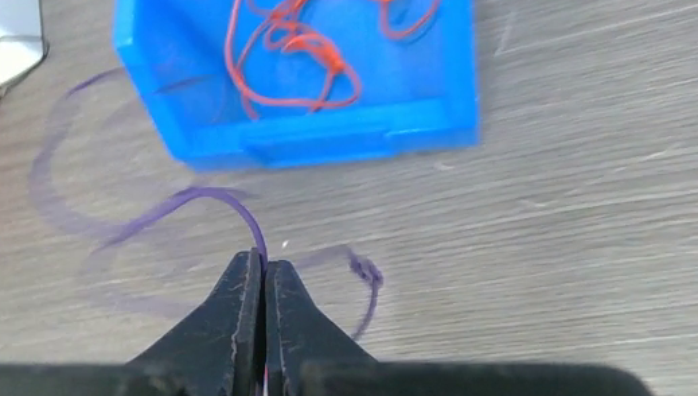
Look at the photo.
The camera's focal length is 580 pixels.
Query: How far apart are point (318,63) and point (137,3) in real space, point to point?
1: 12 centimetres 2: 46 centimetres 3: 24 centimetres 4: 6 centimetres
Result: 1
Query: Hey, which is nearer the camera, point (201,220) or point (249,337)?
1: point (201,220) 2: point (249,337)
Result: 2
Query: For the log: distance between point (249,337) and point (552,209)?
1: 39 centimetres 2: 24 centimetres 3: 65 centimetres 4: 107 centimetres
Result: 2
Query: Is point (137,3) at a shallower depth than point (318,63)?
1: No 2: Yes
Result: 2
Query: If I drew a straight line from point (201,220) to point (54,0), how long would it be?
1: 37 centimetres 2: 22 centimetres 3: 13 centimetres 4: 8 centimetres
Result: 2
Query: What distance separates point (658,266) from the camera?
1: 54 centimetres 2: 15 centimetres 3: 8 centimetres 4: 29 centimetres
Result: 4
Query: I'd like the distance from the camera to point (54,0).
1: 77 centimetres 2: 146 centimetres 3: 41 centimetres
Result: 3
